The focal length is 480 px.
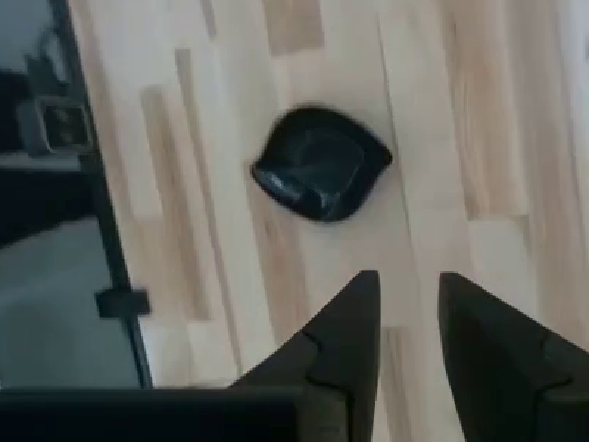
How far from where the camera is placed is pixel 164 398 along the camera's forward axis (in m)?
0.038

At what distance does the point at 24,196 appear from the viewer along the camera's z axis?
0.527 m

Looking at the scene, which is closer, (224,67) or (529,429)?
(529,429)

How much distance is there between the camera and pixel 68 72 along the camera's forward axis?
1.582ft

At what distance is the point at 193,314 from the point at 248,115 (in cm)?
18.6

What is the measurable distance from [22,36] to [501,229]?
48.1cm

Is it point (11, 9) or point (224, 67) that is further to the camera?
point (11, 9)

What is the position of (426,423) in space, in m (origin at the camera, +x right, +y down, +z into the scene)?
(0.106, 0.163, 0.376)

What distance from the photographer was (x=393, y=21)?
35.0cm

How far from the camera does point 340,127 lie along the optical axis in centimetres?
35.8

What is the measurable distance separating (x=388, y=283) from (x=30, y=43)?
0.413 metres

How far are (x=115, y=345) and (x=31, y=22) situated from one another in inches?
12.63

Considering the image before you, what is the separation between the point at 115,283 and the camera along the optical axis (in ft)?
1.608

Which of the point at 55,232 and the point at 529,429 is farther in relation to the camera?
the point at 55,232

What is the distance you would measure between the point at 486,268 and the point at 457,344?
28.0cm

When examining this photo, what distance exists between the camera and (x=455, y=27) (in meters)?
0.332

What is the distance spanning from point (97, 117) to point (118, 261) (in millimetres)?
137

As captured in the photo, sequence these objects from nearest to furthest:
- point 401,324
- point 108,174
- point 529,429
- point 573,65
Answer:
point 529,429, point 573,65, point 401,324, point 108,174

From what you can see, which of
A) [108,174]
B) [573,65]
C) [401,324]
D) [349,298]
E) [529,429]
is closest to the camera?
[529,429]

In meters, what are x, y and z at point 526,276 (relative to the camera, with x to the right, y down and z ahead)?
(0.171, 0.041, 0.332)

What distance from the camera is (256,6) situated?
0.396m

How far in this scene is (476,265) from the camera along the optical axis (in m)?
0.347

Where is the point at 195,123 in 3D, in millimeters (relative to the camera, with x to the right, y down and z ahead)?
(-85, -86, 434)
